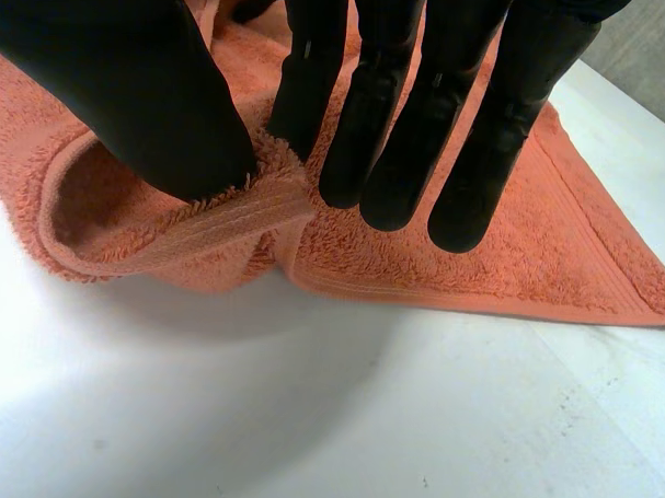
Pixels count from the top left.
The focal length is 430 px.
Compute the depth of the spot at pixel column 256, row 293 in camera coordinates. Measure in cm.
17 centimetres.
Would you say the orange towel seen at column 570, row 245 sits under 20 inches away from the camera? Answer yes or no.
Yes.
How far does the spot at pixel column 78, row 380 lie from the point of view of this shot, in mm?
129 millimetres.
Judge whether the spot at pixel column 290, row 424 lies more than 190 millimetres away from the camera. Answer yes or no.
No.
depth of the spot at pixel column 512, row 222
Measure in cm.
25 centimetres.
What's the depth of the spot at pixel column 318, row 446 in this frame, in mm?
140 millimetres.
